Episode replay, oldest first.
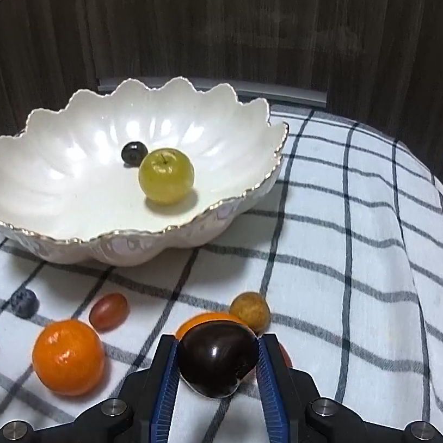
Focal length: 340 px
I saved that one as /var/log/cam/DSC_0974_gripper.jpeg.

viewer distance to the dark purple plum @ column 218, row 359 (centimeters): 11
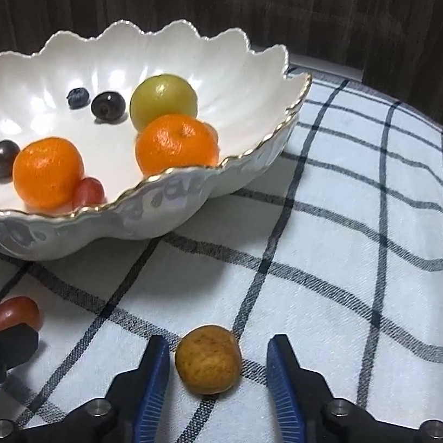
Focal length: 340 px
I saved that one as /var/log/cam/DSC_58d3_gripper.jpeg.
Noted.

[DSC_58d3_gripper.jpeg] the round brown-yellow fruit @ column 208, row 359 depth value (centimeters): 11
